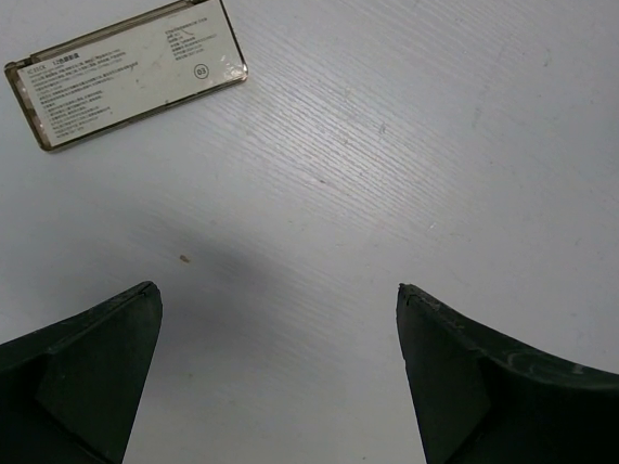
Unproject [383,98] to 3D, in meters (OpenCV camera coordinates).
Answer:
(0.047, -0.086, 0.278)

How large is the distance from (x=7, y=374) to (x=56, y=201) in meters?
0.22

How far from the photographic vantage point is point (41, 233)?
25.5 cm

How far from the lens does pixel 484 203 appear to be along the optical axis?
0.30 metres

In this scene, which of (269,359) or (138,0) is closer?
(138,0)

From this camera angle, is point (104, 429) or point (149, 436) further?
point (149, 436)

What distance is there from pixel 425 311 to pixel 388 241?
0.18m

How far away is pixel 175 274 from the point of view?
0.27 meters

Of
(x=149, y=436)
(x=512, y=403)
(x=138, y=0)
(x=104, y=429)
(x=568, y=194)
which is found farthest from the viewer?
(x=568, y=194)

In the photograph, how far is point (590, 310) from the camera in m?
0.32

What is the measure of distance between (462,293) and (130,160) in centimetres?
23.9

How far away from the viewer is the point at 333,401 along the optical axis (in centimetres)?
29.8

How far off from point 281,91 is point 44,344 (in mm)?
216

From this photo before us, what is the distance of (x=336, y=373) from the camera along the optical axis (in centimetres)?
29.6

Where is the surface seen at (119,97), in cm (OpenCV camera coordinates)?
(-11.0, -7.8, 24.4)

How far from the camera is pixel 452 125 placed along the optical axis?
0.943 feet

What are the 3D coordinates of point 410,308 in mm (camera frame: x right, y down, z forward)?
(31, 23, 131)

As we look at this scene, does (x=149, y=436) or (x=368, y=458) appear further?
(x=368, y=458)

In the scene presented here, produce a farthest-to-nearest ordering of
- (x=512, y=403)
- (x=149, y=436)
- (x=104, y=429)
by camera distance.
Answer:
(x=149, y=436)
(x=104, y=429)
(x=512, y=403)

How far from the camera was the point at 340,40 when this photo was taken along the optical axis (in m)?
0.27

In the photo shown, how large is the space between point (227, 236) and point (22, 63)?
15.2 centimetres

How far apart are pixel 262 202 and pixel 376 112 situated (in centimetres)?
9.4

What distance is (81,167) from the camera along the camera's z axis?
25.4 cm
